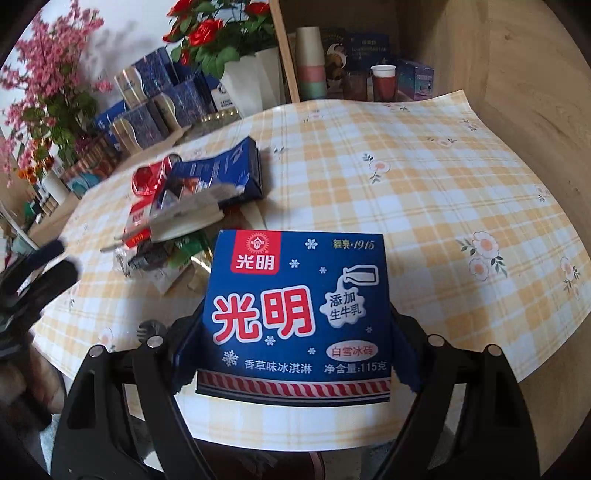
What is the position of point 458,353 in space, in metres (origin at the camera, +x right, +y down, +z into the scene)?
(0.062, 0.045, 0.062)

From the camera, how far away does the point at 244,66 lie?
390mm

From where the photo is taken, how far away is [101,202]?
43.6cm

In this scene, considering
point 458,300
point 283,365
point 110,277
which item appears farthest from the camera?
point 110,277

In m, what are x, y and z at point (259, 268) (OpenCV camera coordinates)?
(-0.016, 0.015, 0.103)

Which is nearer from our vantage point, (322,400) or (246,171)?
(322,400)

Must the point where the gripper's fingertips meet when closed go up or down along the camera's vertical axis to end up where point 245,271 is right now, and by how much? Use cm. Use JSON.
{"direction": "up", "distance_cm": 2.1}

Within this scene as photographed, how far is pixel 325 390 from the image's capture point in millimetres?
75

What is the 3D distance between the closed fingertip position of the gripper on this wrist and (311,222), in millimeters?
138

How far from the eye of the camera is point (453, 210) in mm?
230

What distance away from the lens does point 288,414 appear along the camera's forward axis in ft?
0.46

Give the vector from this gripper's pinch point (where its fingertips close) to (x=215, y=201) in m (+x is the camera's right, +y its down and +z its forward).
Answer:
(-0.074, -0.068, 0.067)

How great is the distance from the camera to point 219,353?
0.08 metres

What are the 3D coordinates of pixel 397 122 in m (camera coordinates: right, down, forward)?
(0.207, -0.233, 0.387)

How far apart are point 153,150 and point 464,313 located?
0.88m

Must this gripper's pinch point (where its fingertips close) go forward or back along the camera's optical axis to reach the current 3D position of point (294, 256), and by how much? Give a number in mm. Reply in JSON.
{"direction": "back", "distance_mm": 24}

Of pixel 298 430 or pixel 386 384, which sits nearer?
pixel 386 384

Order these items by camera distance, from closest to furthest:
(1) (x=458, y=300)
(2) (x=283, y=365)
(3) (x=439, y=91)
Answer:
1. (2) (x=283, y=365)
2. (1) (x=458, y=300)
3. (3) (x=439, y=91)

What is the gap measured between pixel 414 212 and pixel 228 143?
1.227 feet

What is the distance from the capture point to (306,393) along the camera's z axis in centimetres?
7.5

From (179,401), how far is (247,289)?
0.543ft

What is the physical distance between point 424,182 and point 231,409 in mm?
339

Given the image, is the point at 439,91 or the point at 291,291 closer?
the point at 291,291

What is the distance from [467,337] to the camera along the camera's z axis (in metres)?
0.14

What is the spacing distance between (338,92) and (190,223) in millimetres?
598

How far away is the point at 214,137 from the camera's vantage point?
473 millimetres

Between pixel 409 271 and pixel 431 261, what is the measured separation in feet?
0.10
